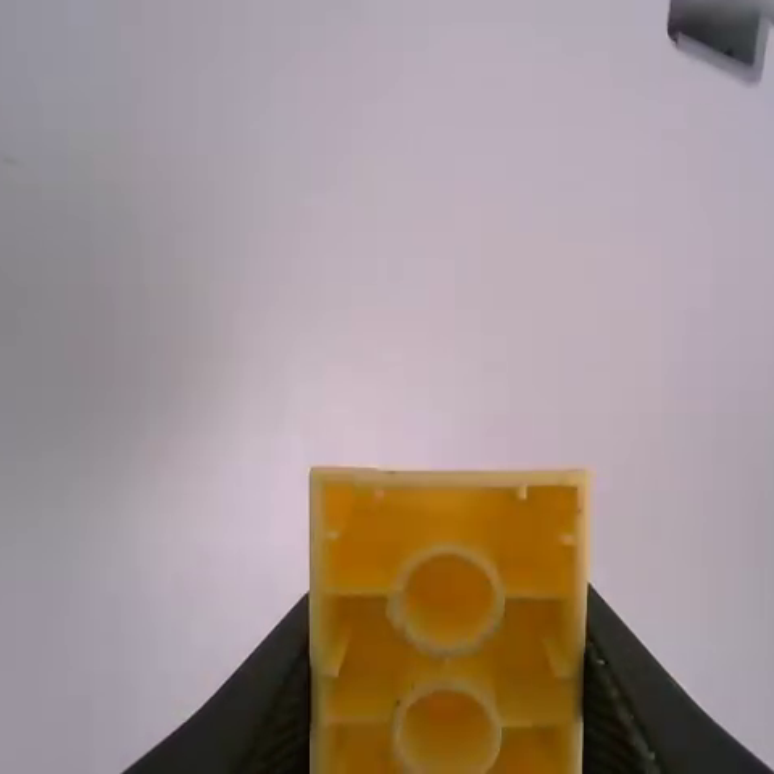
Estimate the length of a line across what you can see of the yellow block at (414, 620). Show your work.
Physical size ~ 3.3 cm
Edge pixels: (310, 620), (584, 620)
Size in pixels = 584 - 310 = 274 px
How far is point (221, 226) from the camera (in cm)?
20.1
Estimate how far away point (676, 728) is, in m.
0.056
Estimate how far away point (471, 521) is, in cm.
6.8
